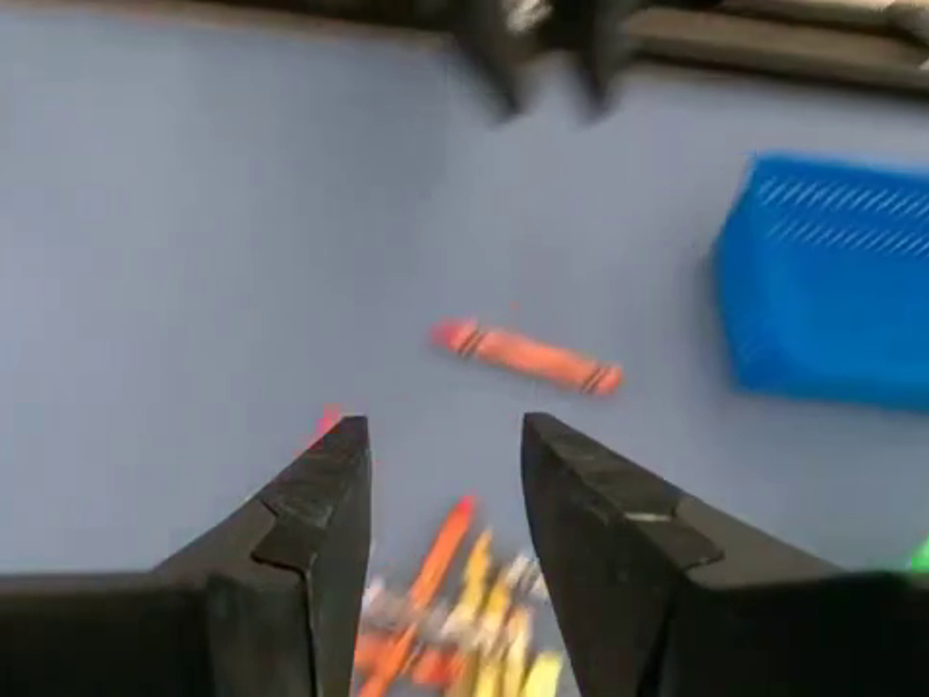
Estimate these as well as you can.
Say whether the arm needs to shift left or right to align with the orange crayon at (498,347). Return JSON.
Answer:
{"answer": "right"}
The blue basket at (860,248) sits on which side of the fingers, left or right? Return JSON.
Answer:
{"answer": "right"}
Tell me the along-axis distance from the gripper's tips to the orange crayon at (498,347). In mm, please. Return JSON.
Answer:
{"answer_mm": 194}
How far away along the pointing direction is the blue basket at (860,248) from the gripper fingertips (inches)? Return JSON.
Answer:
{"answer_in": 9.8}
